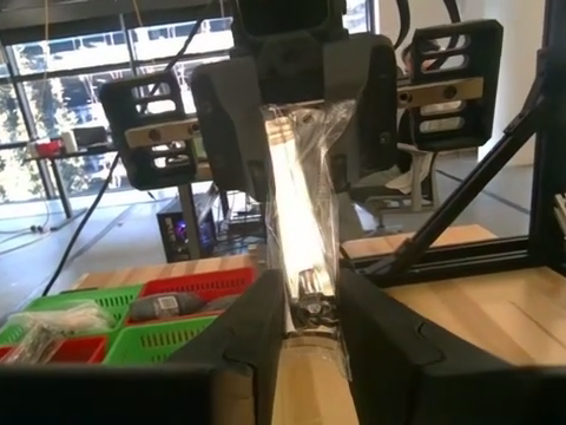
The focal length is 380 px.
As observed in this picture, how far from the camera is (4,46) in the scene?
4064 mm

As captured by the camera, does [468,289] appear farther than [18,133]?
No

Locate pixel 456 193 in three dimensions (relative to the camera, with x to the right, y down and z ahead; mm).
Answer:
(236, -26, 519)

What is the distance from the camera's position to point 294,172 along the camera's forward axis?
0.116m

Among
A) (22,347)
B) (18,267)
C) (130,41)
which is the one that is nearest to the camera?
(22,347)

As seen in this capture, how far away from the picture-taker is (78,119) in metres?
4.245

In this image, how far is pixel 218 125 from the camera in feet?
0.557

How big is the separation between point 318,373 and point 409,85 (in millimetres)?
316

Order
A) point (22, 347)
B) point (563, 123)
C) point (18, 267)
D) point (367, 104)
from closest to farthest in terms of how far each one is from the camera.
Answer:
point (367, 104) < point (22, 347) < point (563, 123) < point (18, 267)

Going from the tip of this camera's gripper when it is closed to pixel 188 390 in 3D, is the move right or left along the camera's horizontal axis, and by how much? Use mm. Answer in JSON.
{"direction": "left", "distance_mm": 17}

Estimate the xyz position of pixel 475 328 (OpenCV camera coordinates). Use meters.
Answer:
(0.222, 0.134, 0.438)

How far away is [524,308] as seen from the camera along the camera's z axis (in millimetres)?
462

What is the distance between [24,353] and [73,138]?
13.455 feet

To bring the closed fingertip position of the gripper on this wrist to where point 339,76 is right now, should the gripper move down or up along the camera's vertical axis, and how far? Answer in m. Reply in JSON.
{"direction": "up", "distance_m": 0.077}

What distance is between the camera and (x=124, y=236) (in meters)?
3.418

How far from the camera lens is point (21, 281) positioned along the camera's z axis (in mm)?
2858

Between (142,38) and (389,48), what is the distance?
4.638m

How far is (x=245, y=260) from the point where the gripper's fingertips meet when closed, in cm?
56.3

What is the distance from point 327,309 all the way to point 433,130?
13.8cm

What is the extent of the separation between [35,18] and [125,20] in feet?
3.134

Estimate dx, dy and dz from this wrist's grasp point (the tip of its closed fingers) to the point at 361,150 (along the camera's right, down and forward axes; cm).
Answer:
(2.7, -4.8, 6.4)

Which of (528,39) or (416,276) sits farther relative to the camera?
(528,39)

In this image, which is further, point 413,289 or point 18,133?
point 18,133

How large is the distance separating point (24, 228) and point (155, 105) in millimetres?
4660

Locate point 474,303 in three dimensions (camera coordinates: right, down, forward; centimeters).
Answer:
(24.3, 11.6, 48.4)

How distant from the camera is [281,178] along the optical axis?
0.376 feet

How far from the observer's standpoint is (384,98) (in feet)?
0.546
